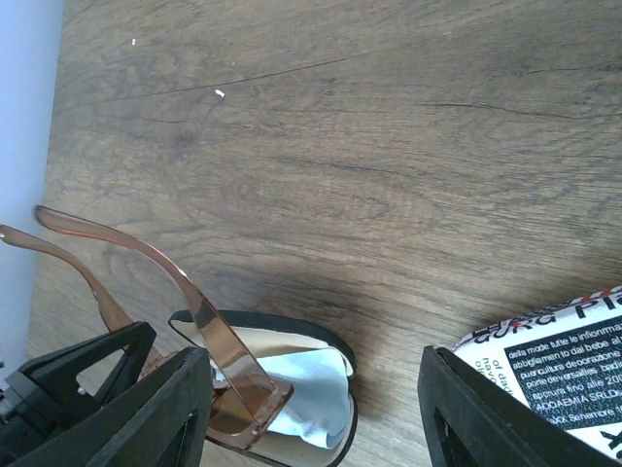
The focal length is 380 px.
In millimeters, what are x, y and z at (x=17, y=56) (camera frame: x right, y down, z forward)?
(-451, -272, 580)

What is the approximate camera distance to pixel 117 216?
448mm

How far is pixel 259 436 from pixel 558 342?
146 millimetres

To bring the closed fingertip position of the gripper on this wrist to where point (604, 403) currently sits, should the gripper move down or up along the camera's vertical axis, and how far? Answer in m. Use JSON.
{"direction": "down", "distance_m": 0.033}

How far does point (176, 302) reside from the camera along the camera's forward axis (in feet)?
1.227

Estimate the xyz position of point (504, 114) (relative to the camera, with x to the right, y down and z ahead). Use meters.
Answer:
(0.110, -0.067, 0.211)

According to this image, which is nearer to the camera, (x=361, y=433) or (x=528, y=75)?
(x=528, y=75)

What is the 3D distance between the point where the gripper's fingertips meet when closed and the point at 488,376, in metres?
0.120

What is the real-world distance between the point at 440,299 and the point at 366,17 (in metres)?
0.199

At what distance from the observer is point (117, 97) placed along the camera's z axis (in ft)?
1.512

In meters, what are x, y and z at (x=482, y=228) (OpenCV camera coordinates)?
(0.099, -0.003, 0.215)

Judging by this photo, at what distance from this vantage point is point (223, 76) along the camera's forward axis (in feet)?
1.148

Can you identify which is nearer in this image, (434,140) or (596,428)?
(596,428)

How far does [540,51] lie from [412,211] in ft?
0.361

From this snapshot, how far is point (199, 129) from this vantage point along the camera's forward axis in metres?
0.366

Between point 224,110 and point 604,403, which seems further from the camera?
point 224,110

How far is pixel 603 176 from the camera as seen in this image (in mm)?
184

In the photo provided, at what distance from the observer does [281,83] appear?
1.011 ft

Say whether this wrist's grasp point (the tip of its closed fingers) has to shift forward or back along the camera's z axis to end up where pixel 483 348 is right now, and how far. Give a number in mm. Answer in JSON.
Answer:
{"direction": "forward", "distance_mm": 86}

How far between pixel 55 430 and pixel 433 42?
325 millimetres

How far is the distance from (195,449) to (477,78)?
9.08 inches

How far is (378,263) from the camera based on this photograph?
25.2cm

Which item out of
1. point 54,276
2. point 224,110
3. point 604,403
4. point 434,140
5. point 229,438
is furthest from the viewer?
point 54,276

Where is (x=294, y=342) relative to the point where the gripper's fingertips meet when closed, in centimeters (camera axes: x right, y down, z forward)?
(-1.2, 4.6, 18.2)

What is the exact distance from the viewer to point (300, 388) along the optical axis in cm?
26.8

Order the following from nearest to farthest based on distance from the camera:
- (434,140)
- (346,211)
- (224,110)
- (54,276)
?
(434,140) < (346,211) < (224,110) < (54,276)

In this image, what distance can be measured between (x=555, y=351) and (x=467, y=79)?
15.6 centimetres
